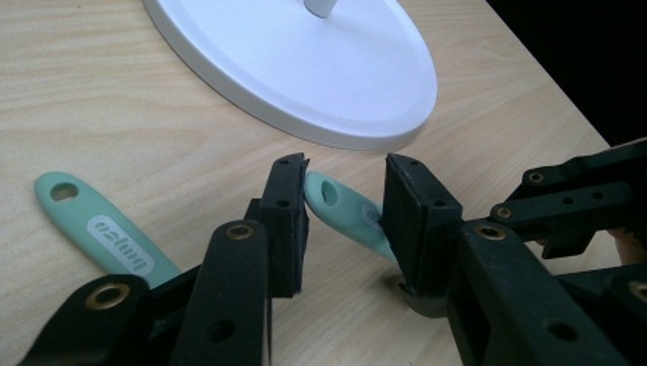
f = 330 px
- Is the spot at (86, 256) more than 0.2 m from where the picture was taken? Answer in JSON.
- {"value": false}
